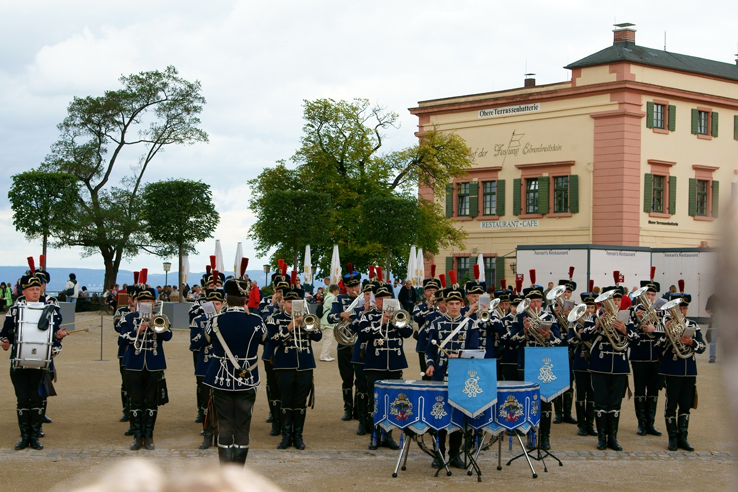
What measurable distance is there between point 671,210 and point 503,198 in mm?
7704

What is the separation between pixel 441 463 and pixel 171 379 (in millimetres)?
8880

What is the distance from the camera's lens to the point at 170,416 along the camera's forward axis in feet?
40.2

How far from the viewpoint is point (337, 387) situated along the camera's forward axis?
1577 centimetres

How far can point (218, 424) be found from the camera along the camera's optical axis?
8469mm

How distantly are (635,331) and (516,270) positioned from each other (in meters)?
20.7

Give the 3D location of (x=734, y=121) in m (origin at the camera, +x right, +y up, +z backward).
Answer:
(17.55, 5.99, -40.84)

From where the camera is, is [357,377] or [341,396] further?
[341,396]

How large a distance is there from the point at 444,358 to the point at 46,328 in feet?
15.2

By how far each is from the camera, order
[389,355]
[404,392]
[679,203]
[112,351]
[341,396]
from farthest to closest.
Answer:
[679,203], [112,351], [341,396], [389,355], [404,392]

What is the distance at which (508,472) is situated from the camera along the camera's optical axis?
9.09 metres

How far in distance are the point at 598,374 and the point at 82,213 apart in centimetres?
3111

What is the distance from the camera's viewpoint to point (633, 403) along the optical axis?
47.2 feet

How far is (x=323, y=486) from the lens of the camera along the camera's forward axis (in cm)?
820

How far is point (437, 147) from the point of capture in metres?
39.6

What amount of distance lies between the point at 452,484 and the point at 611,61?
32698 mm

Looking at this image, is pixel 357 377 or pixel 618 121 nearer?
pixel 357 377

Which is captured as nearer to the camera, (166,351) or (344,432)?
(344,432)

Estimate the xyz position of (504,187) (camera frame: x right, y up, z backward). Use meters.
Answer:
(6.57, 2.82, -41.19)

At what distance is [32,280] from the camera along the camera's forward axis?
399 inches

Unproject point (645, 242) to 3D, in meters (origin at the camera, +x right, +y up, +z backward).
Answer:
(12.56, 0.15, -38.59)

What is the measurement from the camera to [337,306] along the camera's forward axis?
497 inches

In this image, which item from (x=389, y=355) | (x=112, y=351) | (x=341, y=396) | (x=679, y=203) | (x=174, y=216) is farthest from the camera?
(x=679, y=203)
